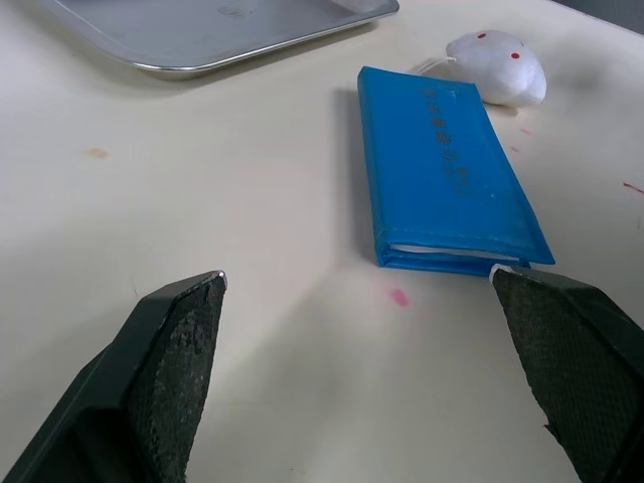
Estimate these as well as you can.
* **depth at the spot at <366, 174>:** 9.1 inches.
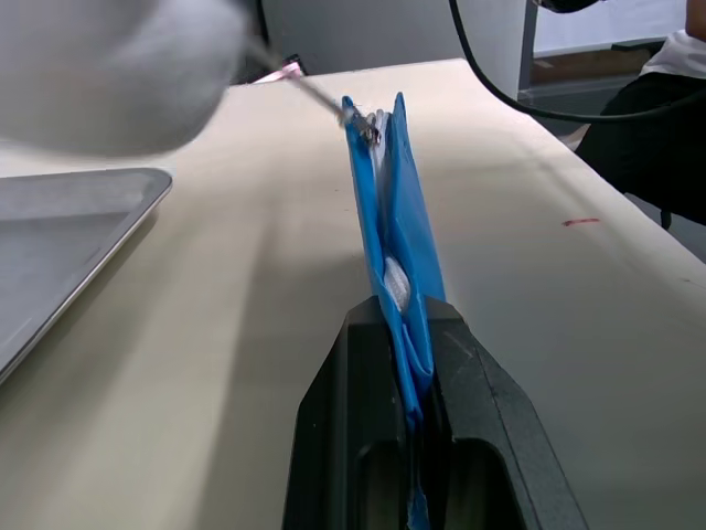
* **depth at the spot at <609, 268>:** 8.0 inches.
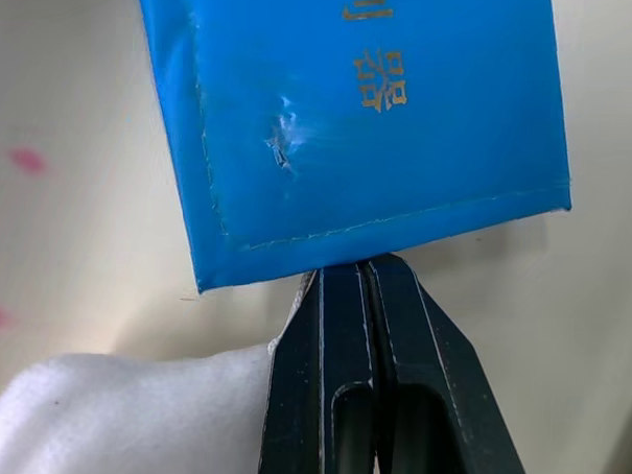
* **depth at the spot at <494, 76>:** 3.4 inches.
